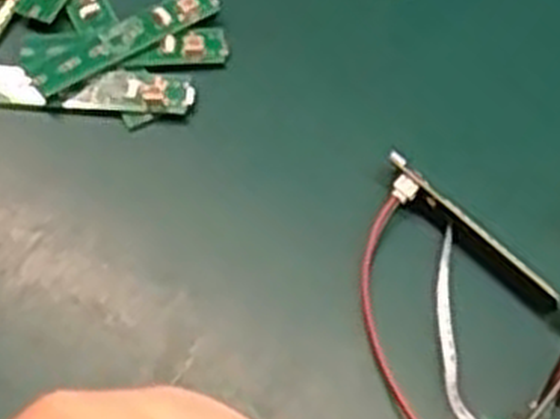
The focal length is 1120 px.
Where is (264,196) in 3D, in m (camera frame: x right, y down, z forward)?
(-0.006, -0.005, 0.439)

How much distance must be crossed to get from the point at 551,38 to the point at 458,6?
4.2cm

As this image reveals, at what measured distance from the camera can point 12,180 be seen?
17.51 inches

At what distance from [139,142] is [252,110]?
48 millimetres

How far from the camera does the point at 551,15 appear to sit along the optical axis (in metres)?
0.478

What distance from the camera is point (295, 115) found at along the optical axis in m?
0.457

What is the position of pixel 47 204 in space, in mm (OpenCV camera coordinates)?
(-91, -2, 441)

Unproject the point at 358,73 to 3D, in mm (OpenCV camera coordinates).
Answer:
(33, -57, 465)

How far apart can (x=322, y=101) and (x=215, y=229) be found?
0.237 feet

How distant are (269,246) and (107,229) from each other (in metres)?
0.063

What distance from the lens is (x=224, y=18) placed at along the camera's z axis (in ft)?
1.585

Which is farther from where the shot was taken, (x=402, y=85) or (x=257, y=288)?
(x=402, y=85)

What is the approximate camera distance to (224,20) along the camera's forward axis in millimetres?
481

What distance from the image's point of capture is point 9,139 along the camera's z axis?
45.3 cm

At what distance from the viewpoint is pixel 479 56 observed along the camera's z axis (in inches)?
18.42

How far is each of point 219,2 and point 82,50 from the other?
64mm

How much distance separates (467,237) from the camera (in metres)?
0.423

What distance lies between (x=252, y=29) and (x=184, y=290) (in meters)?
0.125

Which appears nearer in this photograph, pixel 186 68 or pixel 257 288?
pixel 257 288

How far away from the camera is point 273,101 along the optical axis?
1.509 feet

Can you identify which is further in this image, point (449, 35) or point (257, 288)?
point (449, 35)
